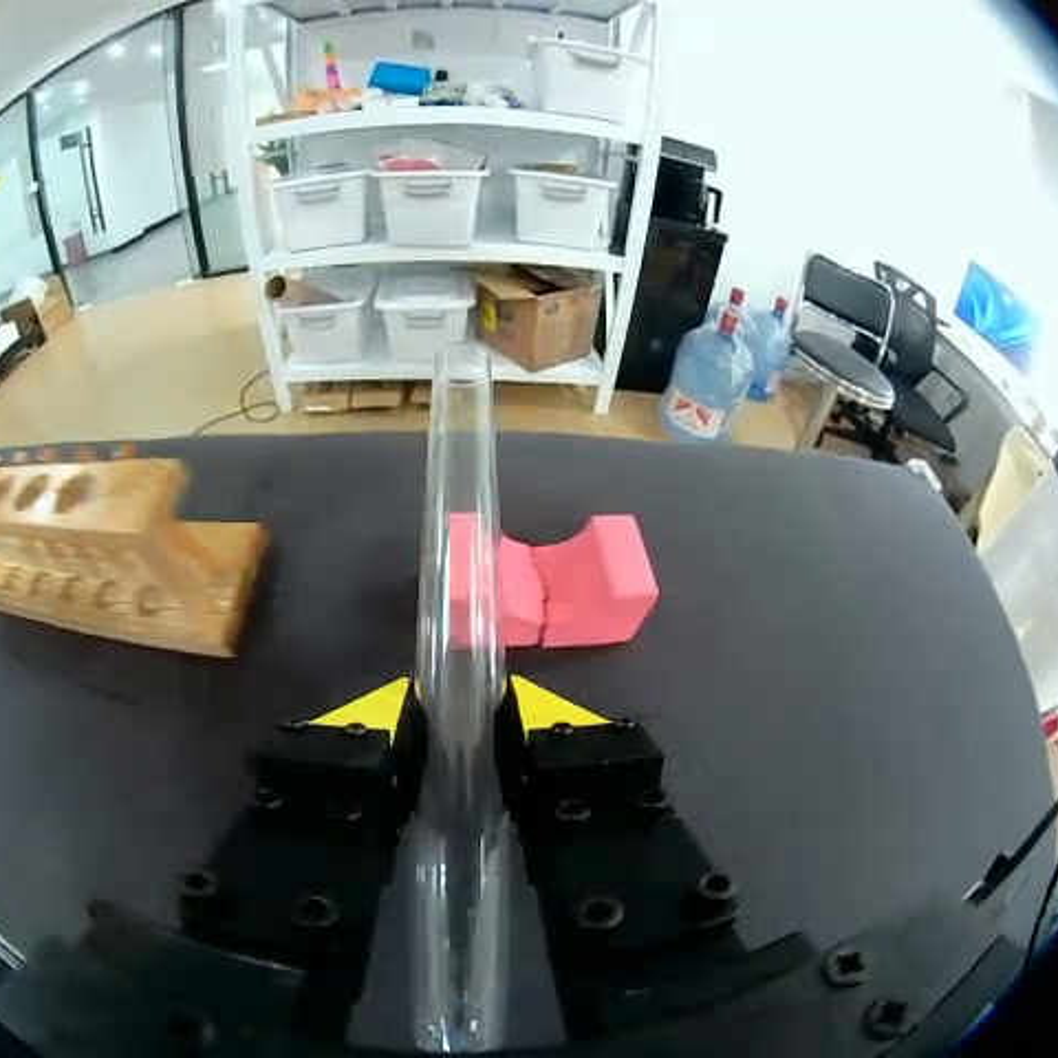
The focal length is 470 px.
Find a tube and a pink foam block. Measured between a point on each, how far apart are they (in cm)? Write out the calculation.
Tube: at (461, 825), depth ≈ 8.7 cm
Pink foam block: at (598, 578), depth ≈ 17.4 cm
Gap across the image ≈ 6.8 cm
Depth gap = 17.4 - 8.7 = 8.7 cm
Straight-line distance = √(gap across the image² + depth gap²) = √(6.8² + 8.7²) = 11.0 cm
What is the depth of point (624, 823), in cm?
6.1
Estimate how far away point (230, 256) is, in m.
2.707
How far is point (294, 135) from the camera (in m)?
0.870
